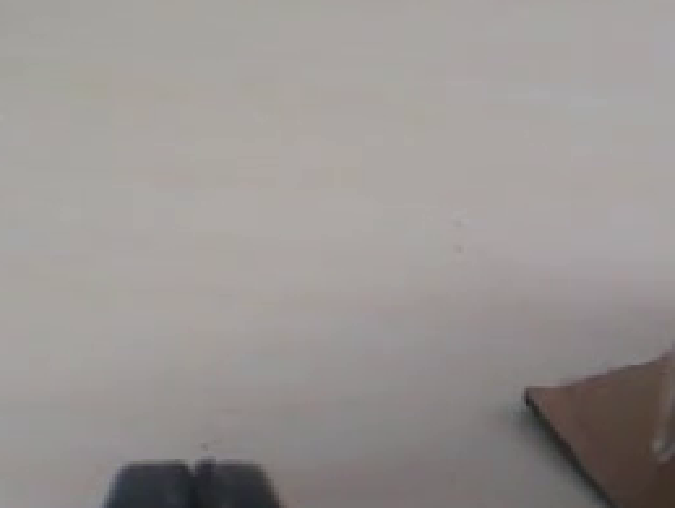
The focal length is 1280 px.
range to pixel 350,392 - 40 cm
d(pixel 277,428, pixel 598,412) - 9 cm
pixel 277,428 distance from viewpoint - 38 cm
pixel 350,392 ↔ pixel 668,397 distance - 10 cm
